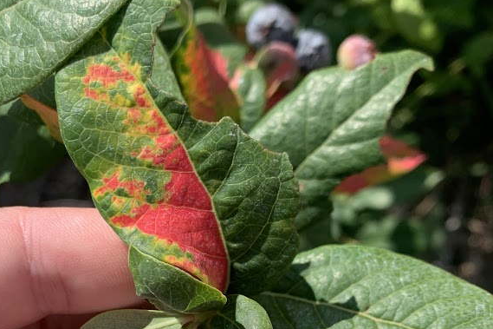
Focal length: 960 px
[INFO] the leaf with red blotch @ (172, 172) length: 4.7 centimeters
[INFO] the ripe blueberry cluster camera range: 22.3 centimeters
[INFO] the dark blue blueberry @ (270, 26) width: 1.2 centimeters
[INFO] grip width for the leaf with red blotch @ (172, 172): 2.6 centimeters
